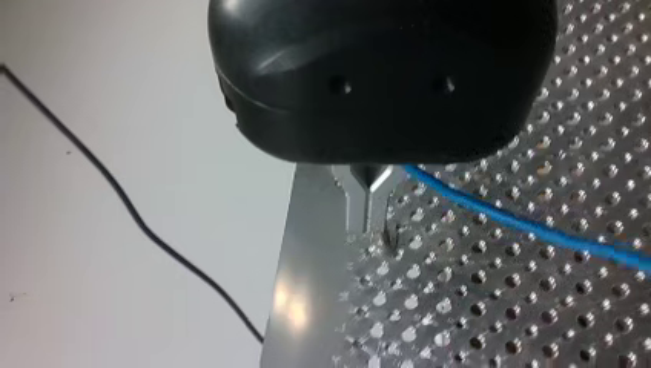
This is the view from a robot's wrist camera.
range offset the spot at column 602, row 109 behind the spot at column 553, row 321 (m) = 0.05
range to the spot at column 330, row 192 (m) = 0.34
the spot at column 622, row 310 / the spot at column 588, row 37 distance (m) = 0.20
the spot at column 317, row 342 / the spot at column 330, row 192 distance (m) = 0.10
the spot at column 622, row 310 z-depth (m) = 0.27
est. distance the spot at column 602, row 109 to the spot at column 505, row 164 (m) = 0.08
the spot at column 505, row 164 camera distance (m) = 0.32
